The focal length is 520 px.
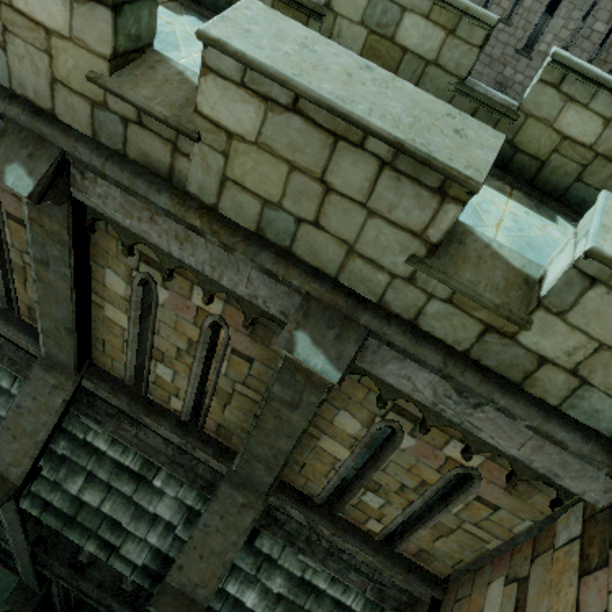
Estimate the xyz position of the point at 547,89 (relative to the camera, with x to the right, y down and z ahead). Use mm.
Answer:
(2834, -2540, 5760)

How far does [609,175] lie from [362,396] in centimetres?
404

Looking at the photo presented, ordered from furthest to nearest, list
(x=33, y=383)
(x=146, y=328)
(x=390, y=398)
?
(x=33, y=383), (x=146, y=328), (x=390, y=398)

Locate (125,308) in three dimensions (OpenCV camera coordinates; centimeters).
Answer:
(-220, 1, 669)

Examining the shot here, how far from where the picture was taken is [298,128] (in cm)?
370

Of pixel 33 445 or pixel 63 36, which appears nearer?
pixel 63 36

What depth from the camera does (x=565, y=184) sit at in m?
6.34

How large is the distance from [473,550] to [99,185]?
19.7 ft

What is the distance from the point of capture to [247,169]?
13.6 ft

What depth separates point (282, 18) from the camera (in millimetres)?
3774

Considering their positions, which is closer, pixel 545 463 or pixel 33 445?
pixel 545 463

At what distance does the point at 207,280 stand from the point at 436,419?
2.75 metres

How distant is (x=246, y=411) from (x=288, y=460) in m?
0.83

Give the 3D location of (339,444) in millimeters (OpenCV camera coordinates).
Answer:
(431, 1652, 6429)

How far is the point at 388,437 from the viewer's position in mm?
6232

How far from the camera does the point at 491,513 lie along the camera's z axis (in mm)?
5907

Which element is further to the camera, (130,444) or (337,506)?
(130,444)

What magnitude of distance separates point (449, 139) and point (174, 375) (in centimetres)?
503

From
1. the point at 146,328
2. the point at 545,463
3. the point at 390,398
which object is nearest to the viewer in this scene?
the point at 545,463

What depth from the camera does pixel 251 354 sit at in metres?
6.09

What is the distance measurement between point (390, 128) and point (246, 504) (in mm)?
5912

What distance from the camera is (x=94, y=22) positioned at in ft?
13.0

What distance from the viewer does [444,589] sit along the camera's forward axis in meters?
7.27
